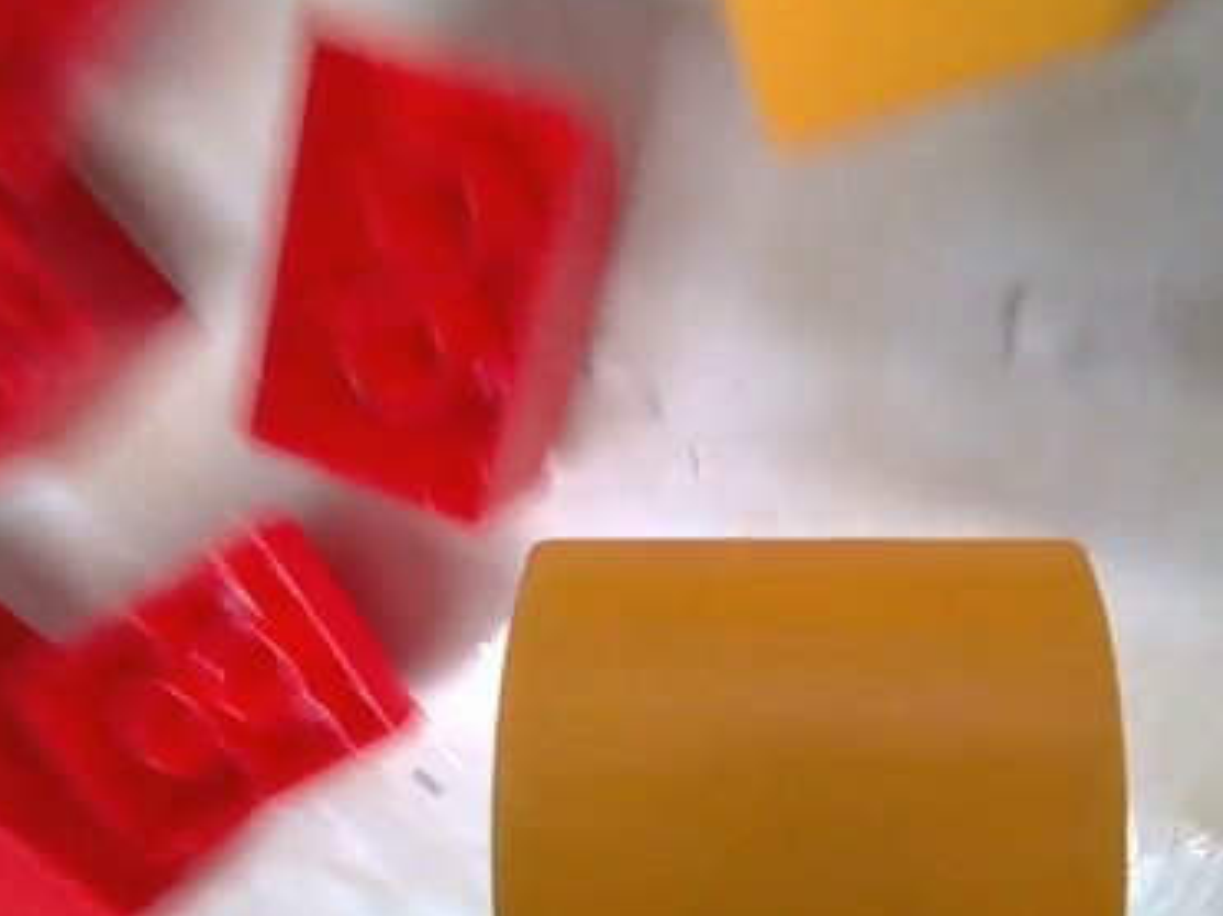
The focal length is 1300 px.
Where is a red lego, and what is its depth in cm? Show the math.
Pixel: (453, 209)
Endpoints: (387, 491), (476, 76)
Span in the image = √((476 - 387)² + (491 - 76)²) = 424 px
True span ≈ 4.6 cm
Depth = focal length × true span / span in the image = 1300 × 4.6 / 424 = 14.1 cm
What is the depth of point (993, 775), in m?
0.071
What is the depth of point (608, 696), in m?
0.071
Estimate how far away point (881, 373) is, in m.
0.154
